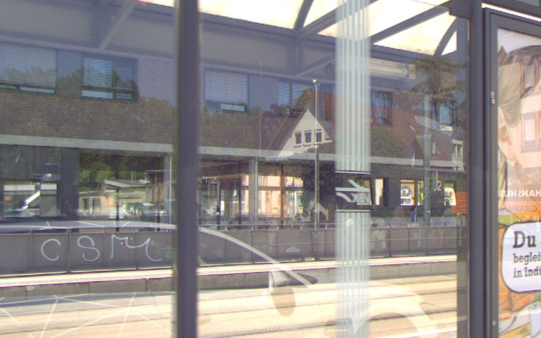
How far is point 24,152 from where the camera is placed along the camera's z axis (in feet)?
68.8

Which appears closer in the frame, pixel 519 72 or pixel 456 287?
pixel 519 72

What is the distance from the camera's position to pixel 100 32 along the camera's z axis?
3465mm

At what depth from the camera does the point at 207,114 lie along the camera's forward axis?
940 inches

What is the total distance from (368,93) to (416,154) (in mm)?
27149

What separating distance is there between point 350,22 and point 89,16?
76.0 inches

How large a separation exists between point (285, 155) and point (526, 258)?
2418 centimetres

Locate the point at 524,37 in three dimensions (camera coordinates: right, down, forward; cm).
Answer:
(128, -64, 275)

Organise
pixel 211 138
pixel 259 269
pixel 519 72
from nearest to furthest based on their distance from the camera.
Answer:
pixel 519 72 → pixel 259 269 → pixel 211 138

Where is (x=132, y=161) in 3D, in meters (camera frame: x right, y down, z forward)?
(-5.84, -0.29, 24.58)

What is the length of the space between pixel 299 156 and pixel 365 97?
81.4 ft

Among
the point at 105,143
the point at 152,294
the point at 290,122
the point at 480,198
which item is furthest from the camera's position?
the point at 290,122

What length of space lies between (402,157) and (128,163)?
13.3 metres

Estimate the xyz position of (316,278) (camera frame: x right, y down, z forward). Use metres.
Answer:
(0.99, 2.25, 11.84)

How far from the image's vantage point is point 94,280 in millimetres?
10361

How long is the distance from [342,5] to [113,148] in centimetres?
2299

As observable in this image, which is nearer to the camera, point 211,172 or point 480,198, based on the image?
point 480,198

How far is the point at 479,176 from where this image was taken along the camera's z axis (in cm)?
253

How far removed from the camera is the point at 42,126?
21.2 m

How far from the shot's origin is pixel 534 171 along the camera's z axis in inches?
108

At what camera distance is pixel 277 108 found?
25692 millimetres

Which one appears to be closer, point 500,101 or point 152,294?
point 500,101

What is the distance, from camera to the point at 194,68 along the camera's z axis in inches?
81.0
